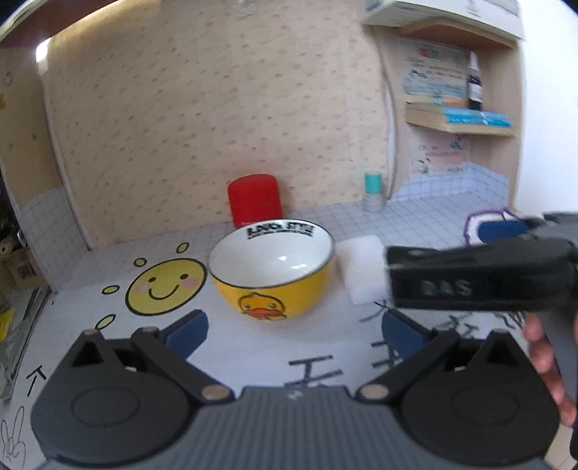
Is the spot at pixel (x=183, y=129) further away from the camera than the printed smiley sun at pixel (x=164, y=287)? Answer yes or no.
Yes

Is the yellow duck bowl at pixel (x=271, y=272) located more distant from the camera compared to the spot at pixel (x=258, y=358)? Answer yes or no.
Yes

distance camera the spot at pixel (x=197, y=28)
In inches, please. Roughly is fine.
About 11 in

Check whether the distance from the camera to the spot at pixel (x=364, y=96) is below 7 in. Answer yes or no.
No

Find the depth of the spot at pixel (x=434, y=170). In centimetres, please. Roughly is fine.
About 44 cm

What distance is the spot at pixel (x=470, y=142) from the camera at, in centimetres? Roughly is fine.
About 41 cm

